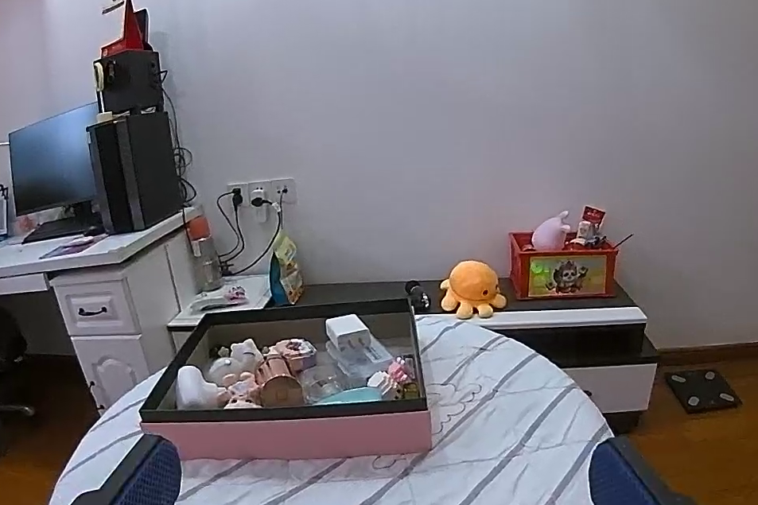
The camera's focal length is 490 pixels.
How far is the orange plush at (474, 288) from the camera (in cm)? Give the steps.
Physical size ≈ 16.4 cm
Edges: (444, 290), (499, 288)
Size in pixels = √((499 - 444)² + (290 - 288)²) = 55 px
Distance = focal length × physical size / size in pixels = 490 × 16.4 / 55 = 146.1 cm
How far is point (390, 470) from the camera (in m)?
0.42
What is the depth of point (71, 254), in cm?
124.9
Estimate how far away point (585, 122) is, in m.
1.47
